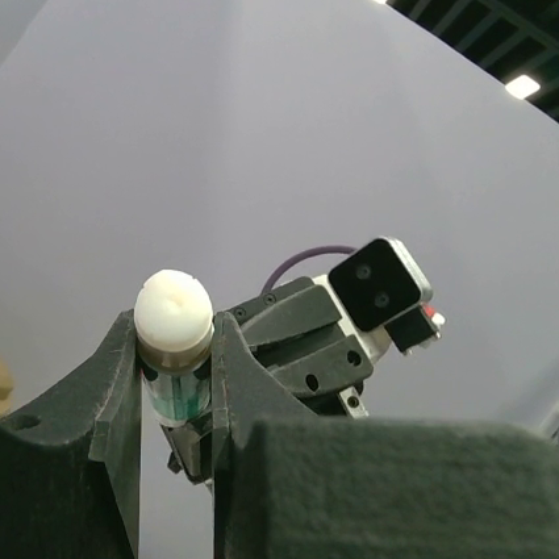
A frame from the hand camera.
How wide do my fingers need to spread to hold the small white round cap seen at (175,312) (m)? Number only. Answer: 0.018
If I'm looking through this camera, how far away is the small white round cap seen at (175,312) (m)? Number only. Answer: 0.117
